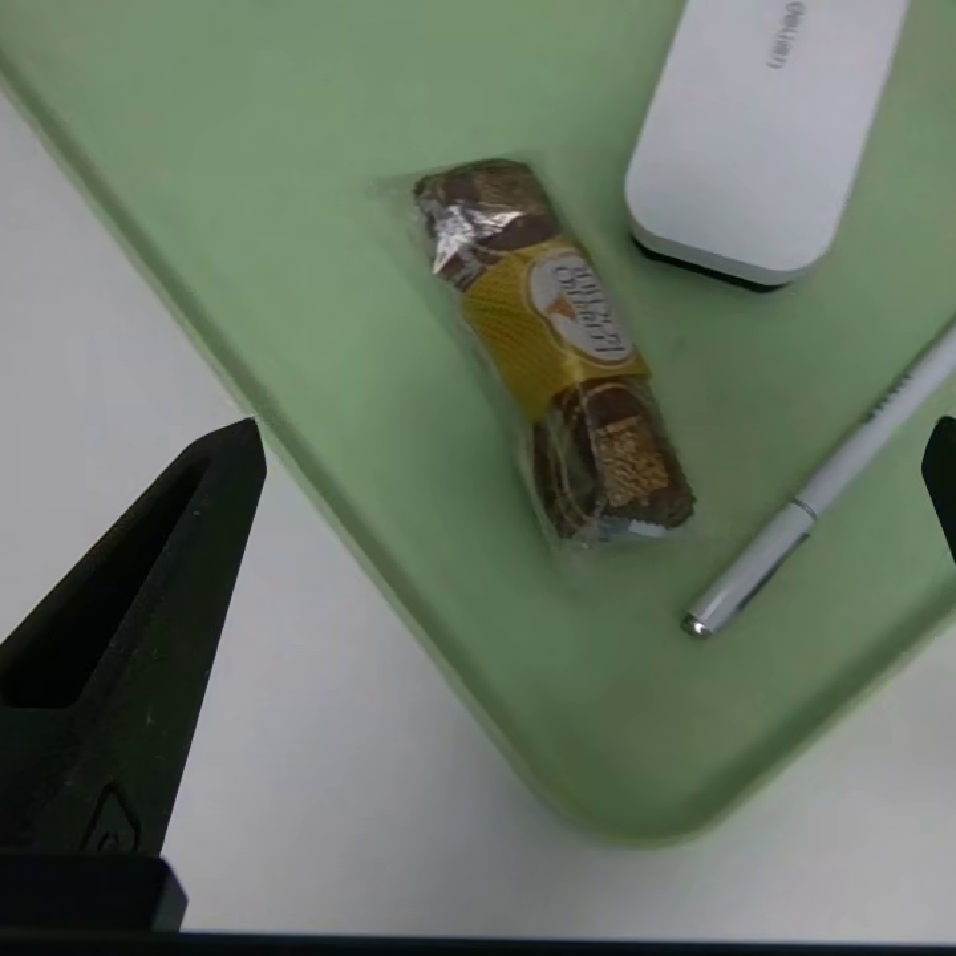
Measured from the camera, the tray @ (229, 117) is 285 mm away.
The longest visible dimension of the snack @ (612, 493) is 114 mm.
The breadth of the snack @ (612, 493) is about 37 mm.
